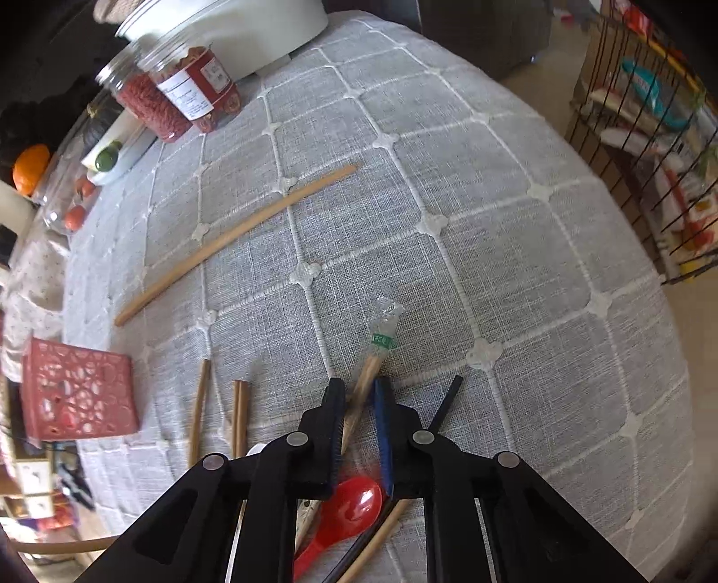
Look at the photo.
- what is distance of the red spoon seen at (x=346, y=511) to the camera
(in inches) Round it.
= 4
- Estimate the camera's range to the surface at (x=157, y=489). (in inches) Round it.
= 6
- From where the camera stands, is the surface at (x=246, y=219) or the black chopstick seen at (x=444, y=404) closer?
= black chopstick seen at (x=444, y=404)
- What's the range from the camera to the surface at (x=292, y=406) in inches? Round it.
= 5
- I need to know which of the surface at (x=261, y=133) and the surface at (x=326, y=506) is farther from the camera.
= surface at (x=261, y=133)
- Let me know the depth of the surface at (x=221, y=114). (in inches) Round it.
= 7
